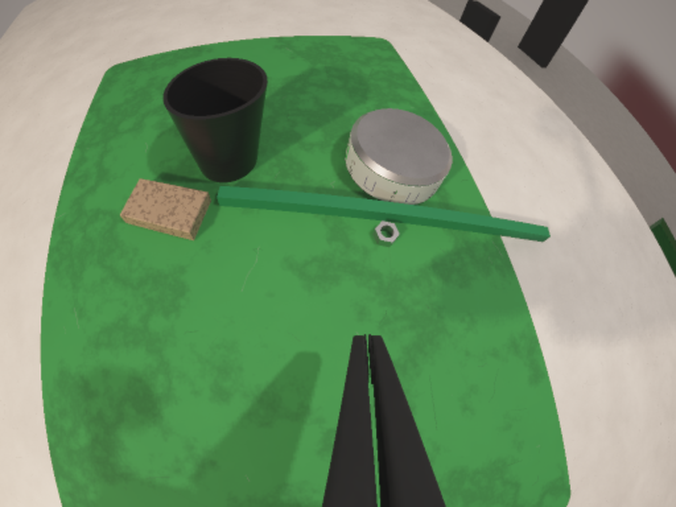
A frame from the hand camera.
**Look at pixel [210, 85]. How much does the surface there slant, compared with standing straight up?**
approximately 8°

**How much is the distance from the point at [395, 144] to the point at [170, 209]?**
approximately 17 centimeters

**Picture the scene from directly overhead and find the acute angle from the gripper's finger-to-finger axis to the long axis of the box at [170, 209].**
approximately 10°

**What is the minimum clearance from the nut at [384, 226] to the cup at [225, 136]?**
approximately 11 centimeters

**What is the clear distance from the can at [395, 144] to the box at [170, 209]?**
approximately 11 centimeters

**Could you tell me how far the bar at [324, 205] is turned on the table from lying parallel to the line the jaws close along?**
approximately 1°

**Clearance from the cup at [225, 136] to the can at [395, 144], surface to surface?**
approximately 7 centimeters

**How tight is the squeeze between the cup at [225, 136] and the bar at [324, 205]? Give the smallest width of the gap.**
approximately 1 centimeter

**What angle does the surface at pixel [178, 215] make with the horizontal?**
approximately 0°

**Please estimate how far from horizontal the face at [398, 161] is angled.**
approximately 0°

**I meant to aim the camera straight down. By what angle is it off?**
approximately 26°

